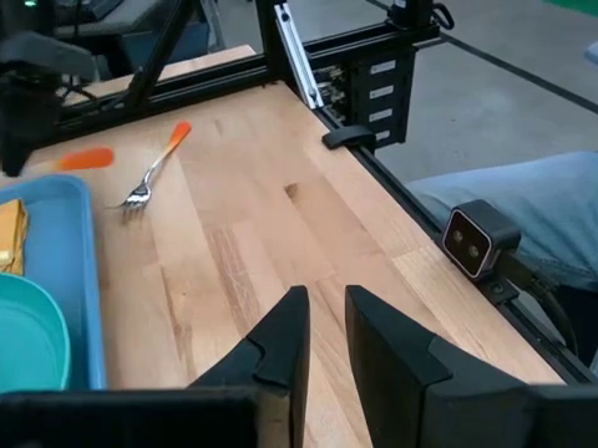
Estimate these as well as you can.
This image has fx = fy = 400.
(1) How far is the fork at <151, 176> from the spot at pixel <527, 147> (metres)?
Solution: 1.709
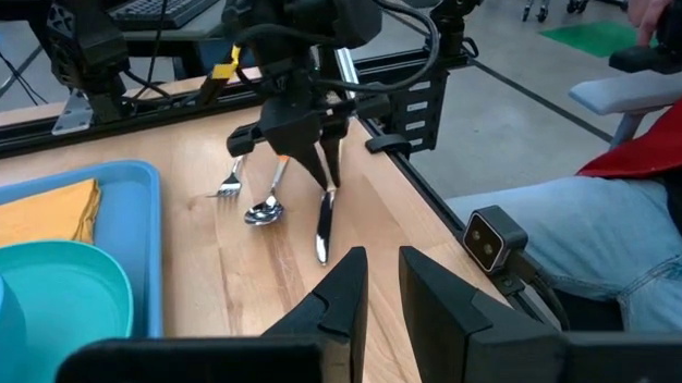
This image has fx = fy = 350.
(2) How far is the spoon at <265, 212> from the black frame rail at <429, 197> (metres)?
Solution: 0.186
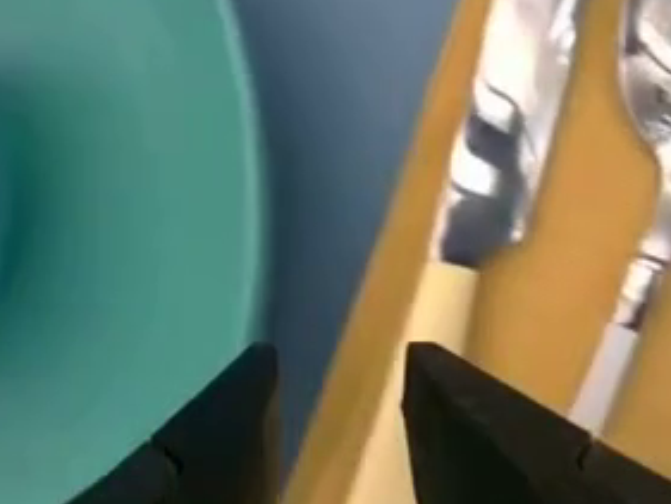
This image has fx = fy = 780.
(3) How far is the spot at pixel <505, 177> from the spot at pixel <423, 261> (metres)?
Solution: 0.023
